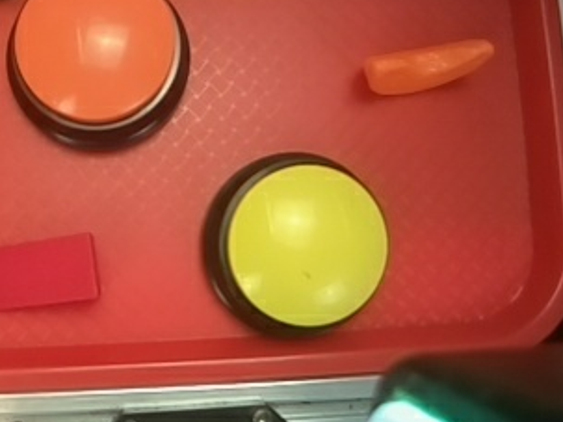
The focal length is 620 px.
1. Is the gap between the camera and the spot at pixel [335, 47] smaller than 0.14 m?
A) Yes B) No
B)
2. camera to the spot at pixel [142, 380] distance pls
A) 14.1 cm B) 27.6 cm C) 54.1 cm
B)
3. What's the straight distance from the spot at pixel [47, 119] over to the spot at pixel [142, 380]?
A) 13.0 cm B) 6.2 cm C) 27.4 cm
A)
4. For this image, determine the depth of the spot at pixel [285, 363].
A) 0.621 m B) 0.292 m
B)
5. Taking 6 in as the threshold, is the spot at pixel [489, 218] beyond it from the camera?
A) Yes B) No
A)
